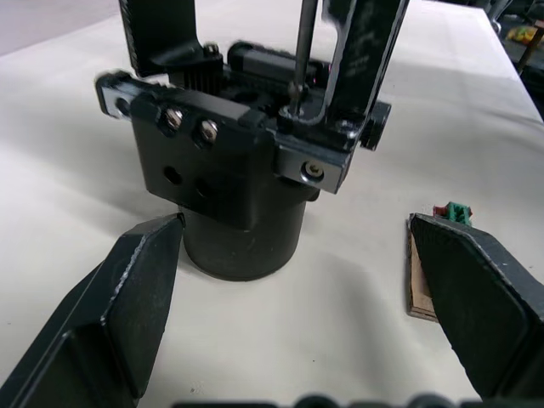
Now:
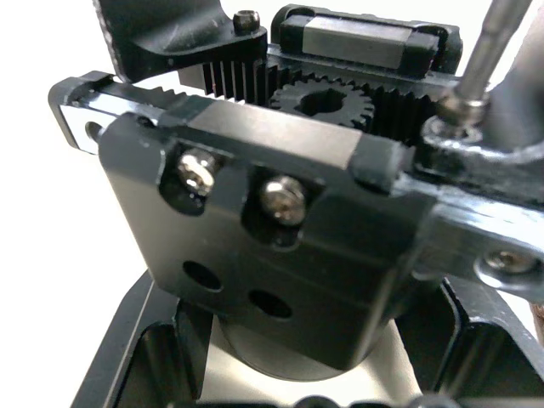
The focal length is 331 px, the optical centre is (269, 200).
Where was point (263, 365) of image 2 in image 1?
[212, 270]
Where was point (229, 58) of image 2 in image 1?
[199, 70]
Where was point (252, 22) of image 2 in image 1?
[214, 51]
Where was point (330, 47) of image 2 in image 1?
[256, 66]
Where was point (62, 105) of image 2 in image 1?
[103, 87]
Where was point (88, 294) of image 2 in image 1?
[96, 228]
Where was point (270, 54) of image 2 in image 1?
[224, 70]
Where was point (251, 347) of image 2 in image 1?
[204, 254]
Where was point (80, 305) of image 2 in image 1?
[90, 234]
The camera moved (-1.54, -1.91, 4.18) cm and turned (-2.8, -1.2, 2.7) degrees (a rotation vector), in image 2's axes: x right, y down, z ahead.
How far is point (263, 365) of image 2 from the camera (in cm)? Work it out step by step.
In image 1: (212, 270)
Lens distortion: small
Corrected for the turn = (212, 270) rotated by (2.8, 1.2, -2.7) degrees = (223, 255)
Parallax in y = 255 − 365 = -110 px
Pixels from centre = 255 − 200 = 55 px
Depth = (focal length × move down − pixels from centre × move ahead) / parallax = (331 × (-1.91) − 55 × 4.18) / (-110) = (-632.21 − 229.9) / (-110) = -862.11 / (-110) = 7.8 cm
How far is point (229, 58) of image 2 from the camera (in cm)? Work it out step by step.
In image 1: (199, 70)
Lens distortion: small
Corrected for the turn = (199, 70) rotated by (2.8, 1.2, -2.7) degrees = (198, 55)
Parallax in x = 198 − 229 = -31 px
Pixels from centre = 198 − 269 = -71 px
Depth = (focal length × move right − pixels from centre × move ahead) / parallax = (331 × (-1.54) − (-71) × 4.18) / (-31) = (-509.74 − (-296.78)) / (-31) = -212.96 / (-31) = 6.9 cm
